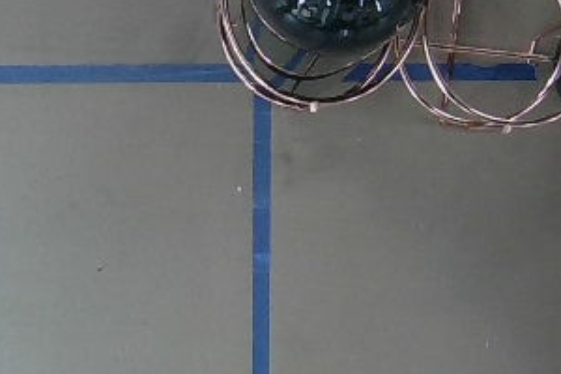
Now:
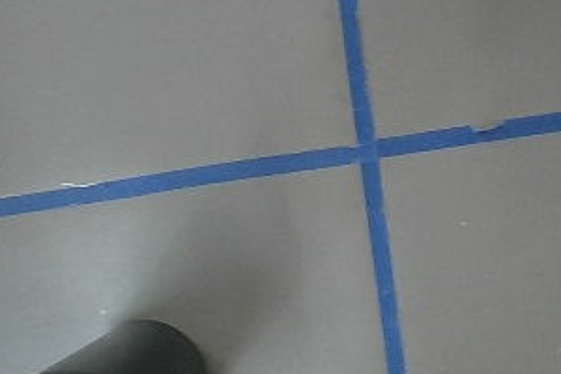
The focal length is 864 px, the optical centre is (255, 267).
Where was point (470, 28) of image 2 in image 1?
out of view
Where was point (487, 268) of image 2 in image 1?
out of view
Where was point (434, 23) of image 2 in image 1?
out of view
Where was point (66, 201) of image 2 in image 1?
out of view
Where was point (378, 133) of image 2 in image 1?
out of view
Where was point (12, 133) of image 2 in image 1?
out of view
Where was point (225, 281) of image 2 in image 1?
out of view
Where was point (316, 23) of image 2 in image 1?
out of view
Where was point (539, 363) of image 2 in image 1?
out of view
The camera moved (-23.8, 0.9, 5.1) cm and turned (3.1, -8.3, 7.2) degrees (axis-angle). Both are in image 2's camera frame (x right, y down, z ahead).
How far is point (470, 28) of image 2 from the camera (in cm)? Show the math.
Same point in image 1: out of view, so can't triangulate
Depth by eye ≈ 44.2 cm
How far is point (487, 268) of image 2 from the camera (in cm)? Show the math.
Same point in image 1: out of view, so can't triangulate
Depth by eye ≈ 45.4 cm
